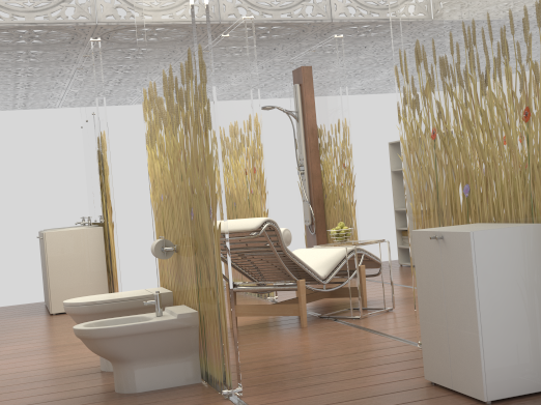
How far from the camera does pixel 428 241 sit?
13.6 ft

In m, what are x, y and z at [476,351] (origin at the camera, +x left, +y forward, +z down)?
(-0.86, 3.79, 0.63)

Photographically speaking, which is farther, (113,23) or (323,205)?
(323,205)

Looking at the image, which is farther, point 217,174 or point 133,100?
point 133,100

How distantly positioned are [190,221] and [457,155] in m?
1.43

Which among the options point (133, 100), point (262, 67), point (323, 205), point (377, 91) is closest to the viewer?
point (323, 205)

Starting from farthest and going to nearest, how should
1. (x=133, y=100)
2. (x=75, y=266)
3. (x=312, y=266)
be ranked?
(x=133, y=100) → (x=75, y=266) → (x=312, y=266)

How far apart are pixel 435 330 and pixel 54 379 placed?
2.44m

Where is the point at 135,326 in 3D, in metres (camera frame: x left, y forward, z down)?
(0.68, 4.77, 0.63)

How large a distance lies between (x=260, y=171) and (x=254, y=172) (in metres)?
0.09

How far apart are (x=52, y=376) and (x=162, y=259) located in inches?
37.2

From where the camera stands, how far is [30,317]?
9072mm

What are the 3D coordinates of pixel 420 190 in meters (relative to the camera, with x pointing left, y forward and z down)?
(-0.83, 5.04, -0.07)

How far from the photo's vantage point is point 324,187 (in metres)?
10.4

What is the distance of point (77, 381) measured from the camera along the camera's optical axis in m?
5.35

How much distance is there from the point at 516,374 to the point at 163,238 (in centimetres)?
267

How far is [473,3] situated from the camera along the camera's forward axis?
4.29 meters

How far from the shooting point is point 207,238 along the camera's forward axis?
4495mm

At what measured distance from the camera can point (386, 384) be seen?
4.38m

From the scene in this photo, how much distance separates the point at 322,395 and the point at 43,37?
6.62m

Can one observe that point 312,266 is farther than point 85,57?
No

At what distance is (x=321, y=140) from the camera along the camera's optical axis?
410 inches

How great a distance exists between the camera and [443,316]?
4.07 meters
